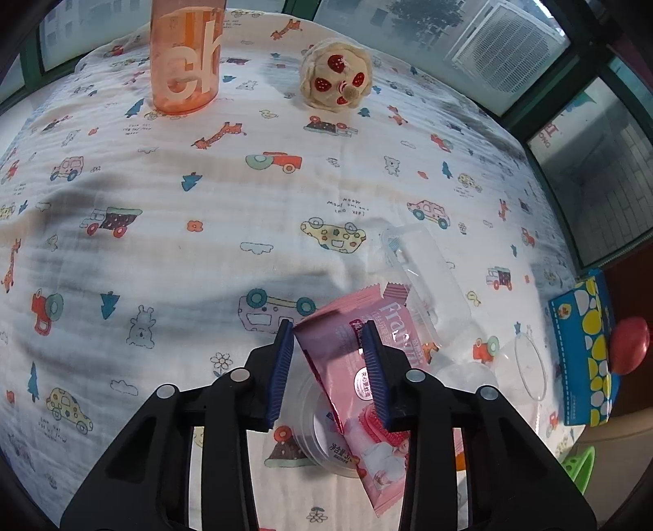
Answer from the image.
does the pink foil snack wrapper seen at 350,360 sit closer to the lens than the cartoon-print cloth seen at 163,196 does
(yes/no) yes
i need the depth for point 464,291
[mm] 212 mm
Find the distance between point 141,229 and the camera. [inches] 5.5 in
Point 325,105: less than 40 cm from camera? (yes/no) yes
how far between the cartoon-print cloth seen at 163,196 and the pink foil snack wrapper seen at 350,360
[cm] 17.0 cm
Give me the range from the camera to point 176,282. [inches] 5.4 in
